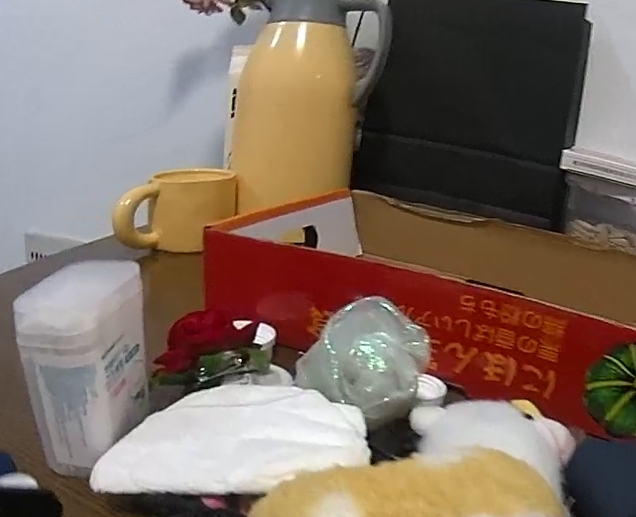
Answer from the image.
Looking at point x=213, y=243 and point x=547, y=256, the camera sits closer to point x=213, y=243.
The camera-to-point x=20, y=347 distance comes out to 8.2 in.
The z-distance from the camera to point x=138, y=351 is 9.6 in.
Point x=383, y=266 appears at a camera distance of 12.3 in.
